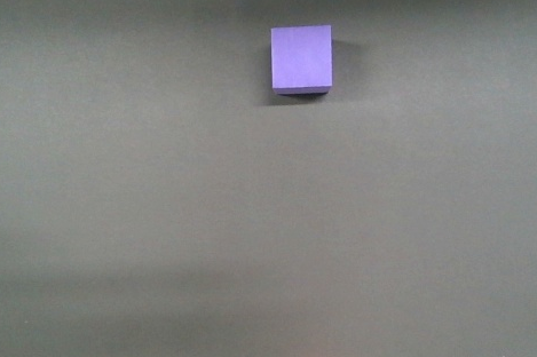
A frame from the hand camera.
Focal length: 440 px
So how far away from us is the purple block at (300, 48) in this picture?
0.45 meters.
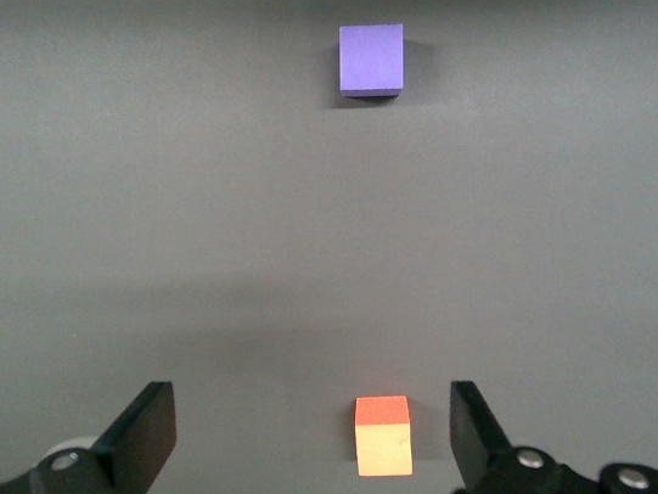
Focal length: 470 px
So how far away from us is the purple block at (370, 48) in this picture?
0.45 meters.
